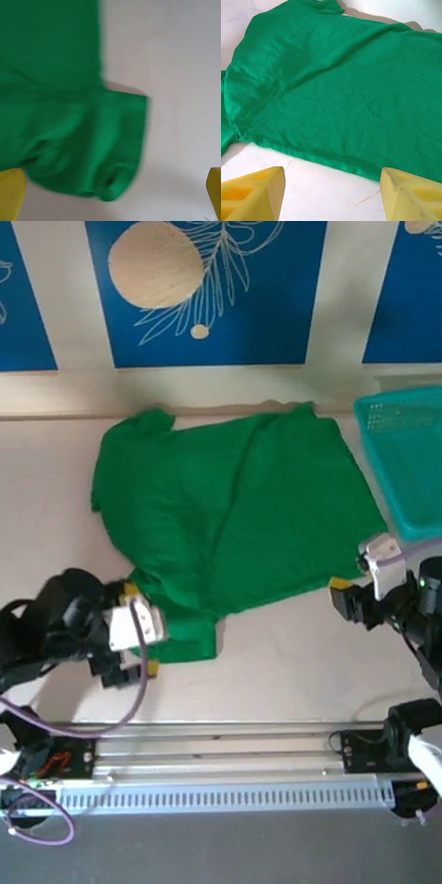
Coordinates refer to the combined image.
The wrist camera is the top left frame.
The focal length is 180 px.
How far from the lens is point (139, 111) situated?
0.912 feet

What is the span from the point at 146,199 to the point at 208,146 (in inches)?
4.39

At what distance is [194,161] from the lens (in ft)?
0.797

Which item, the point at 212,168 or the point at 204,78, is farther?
the point at 204,78

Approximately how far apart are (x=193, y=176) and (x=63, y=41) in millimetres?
323

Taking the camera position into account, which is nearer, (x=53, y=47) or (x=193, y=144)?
(x=193, y=144)

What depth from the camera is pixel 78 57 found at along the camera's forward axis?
335 mm

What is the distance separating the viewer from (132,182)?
25.8 centimetres

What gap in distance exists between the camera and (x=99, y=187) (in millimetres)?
263

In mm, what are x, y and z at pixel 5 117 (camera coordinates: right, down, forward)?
(-196, 13, 339)

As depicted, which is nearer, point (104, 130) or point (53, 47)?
point (104, 130)

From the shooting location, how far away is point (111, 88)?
0.306 meters

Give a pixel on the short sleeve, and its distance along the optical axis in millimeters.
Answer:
(103, 152), 274 millimeters

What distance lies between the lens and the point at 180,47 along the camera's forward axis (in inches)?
11.40

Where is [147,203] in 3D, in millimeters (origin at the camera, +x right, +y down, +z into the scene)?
(51, 128, 246)

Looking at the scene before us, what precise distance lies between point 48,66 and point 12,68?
8.4cm

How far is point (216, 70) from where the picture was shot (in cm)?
26.4

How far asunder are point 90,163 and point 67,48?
22.0cm
